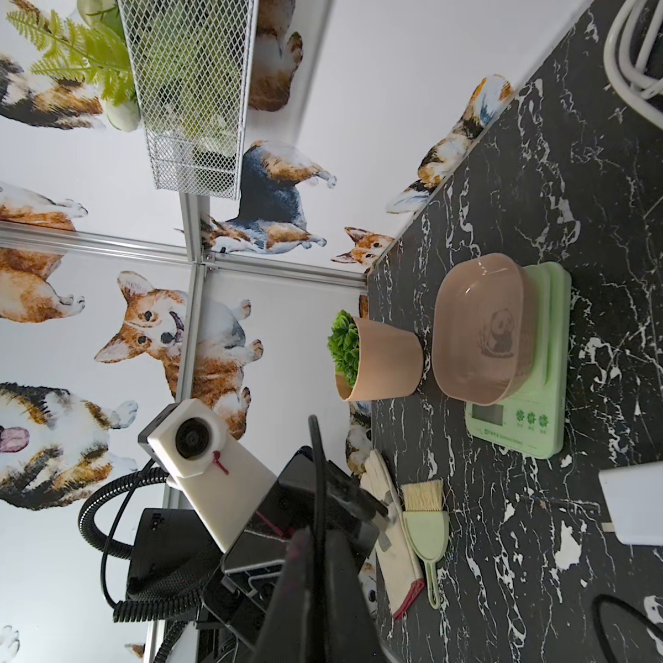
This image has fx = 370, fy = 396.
* **the scale seen at (519, 424) depth value:** 0.389 metres.
* **the potted plant seen at (375, 353) width:** 0.159 metres.
* **line length the scale seen at (519, 424) to the potted plant seen at (375, 353):** 0.239 metres.
